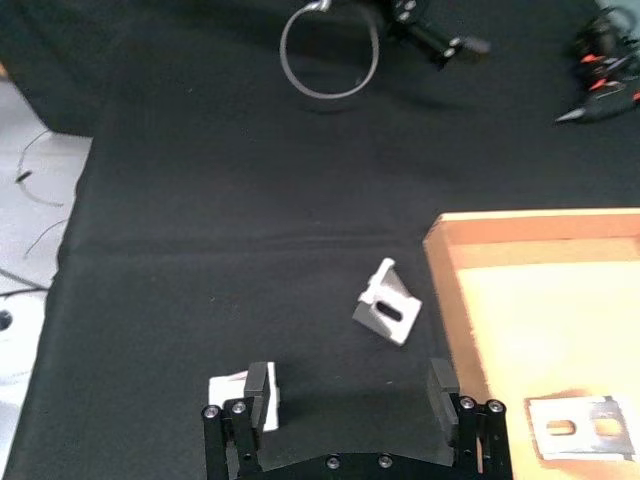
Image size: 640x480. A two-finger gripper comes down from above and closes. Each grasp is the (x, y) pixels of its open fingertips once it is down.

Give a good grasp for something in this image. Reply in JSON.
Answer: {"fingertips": [[352, 344], [400, 263]]}

